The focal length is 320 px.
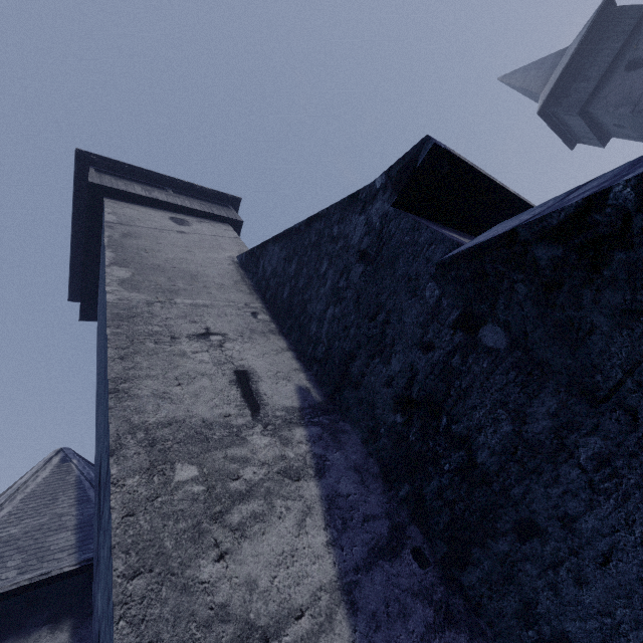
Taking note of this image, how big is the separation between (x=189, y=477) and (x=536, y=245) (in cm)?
302

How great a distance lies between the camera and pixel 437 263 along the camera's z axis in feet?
8.99

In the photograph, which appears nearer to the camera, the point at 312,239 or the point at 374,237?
the point at 374,237

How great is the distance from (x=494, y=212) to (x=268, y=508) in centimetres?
431

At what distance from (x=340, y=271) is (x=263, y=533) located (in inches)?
115

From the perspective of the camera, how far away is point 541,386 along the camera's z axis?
226 centimetres

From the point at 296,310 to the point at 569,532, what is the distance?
387 centimetres

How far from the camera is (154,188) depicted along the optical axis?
9125 mm

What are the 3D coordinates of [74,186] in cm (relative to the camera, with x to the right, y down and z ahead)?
(-650, -356, 848)

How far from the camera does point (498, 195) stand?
13.0 feet

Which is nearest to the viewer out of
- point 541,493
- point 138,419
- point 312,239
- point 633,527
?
point 633,527

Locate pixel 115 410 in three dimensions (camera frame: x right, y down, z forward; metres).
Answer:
(-1.91, 0.82, 2.97)

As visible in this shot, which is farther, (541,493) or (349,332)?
(349,332)

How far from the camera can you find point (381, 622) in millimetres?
2299

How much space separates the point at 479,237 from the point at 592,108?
17.1 metres

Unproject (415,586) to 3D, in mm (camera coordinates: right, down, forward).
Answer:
(758, 2136, 2594)

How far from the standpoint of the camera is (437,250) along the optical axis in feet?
9.77

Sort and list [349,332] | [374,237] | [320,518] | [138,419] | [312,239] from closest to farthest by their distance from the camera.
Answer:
[320,518]
[138,419]
[374,237]
[349,332]
[312,239]

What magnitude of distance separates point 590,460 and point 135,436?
3434 millimetres

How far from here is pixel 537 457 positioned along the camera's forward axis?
2.27 m

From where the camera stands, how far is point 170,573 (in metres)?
2.11

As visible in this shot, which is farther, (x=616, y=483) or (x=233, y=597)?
(x=233, y=597)

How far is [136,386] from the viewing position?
3291 mm
